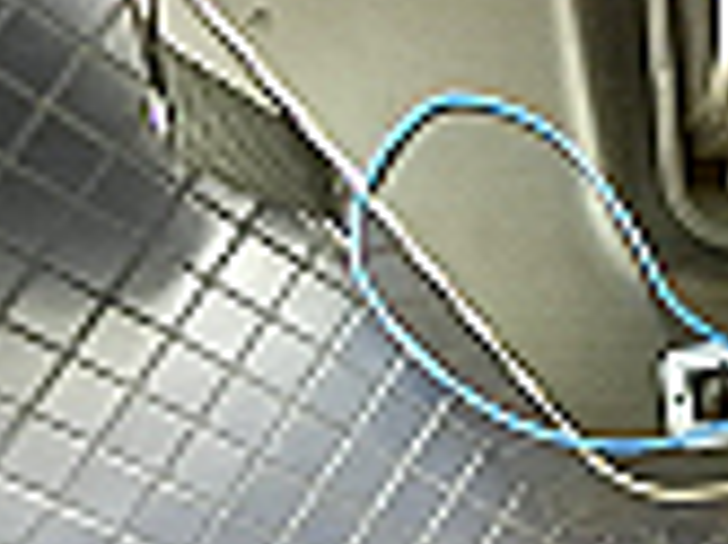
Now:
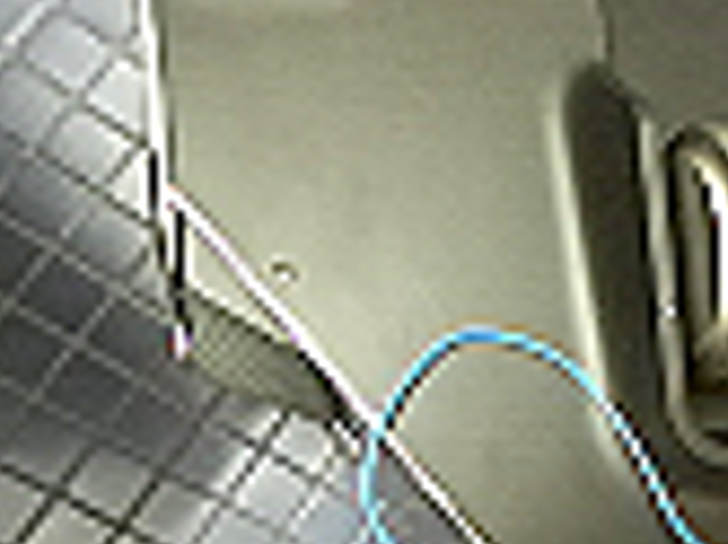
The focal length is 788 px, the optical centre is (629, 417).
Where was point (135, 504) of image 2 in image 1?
[119, 278]
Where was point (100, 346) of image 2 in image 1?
[72, 109]
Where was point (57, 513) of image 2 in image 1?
[38, 282]
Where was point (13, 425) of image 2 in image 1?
out of view
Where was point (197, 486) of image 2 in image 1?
[181, 263]
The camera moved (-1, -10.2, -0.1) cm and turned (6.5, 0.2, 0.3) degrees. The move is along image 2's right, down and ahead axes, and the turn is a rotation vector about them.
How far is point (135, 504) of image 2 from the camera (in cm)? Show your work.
Same point in image 1: (119, 278)
Lens distortion: small
Corrected for the turn = (119, 278) rotated by (-6.5, -0.2, -0.3) degrees = (121, 371)
Shift in y = 371 - 504 = -133 px
Pixels from centre = 371 - 417 = -46 px
Depth = (focal length * move down - pixels from centre * move ahead) / shift = (788 * (-10.2) - (-46) * (-0.1)) / (-133) = (-8037.6 - 4.6) / (-133) = -8042.2 / (-133) = 60.5 cm
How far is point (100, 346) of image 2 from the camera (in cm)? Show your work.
Same point in image 1: (72, 109)
Lens distortion: small
Corrected for the turn = (72, 109) rotated by (-6.5, -0.2, -0.3) degrees = (87, 210)
Shift in y = 210 - 346 = -136 px
Pixels from centre = 210 - 417 = -207 px
Depth = (focal length * move down - pixels from centre * move ahead) / shift = (788 * (-10.2) - (-207) * (-0.1)) / (-136) = (-8037.6 - 20.7) / (-136) = -8058.3 / (-136) = 59.3 cm
